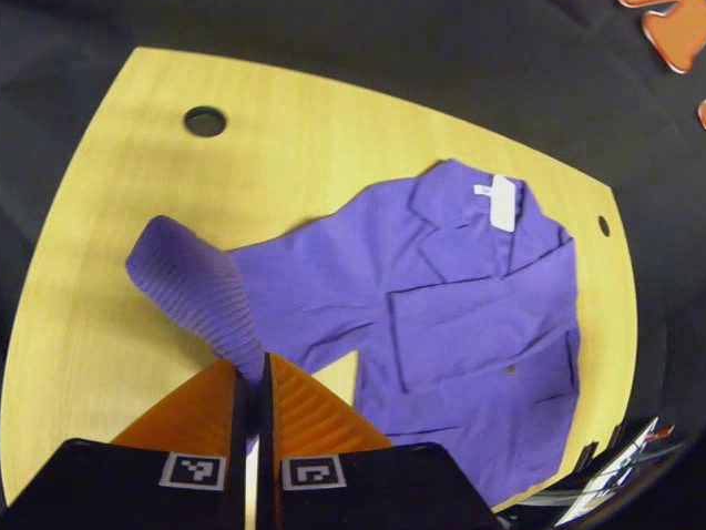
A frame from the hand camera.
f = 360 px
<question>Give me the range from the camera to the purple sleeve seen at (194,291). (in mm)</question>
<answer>Its depth is about 122 millimeters.</answer>
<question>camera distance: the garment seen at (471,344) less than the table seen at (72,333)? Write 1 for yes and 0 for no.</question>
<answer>0</answer>
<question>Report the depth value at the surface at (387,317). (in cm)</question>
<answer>Depth: 38.0 centimeters.</answer>
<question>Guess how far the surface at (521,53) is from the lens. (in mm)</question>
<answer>It's about 402 millimeters away.</answer>
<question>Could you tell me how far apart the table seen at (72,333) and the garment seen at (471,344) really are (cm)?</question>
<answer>About 42.6 centimeters, straight-line.</answer>
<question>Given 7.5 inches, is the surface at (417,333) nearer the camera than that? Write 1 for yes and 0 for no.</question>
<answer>0</answer>
